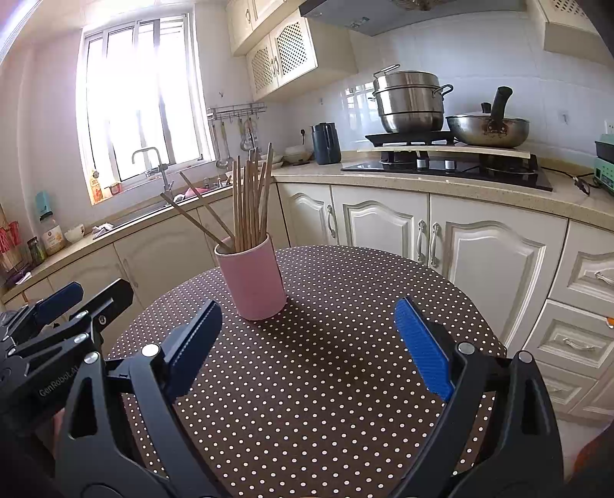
Operator: depth of the table at <326, 383>
Robot: I'd estimate 21.3 centimeters.
Operator: Give the depth of the cup at <253, 282> relative to the camera.
Robot: Roughly 30.7 centimeters from the viewpoint.
Operator: How far do you reckon the table at <326, 383> is from the cup at <253, 282>?
Robot: They're about 16.1 centimeters apart.
Operator: how much further is pixel <126, 207> than pixel <352, 282> from the cam
Robot: The gap is 82.0 centimeters.
Operator: Which one is closer up, pixel <285, 215> or pixel <323, 243>?
Robot: Pixel <323, 243>, by the look of it.
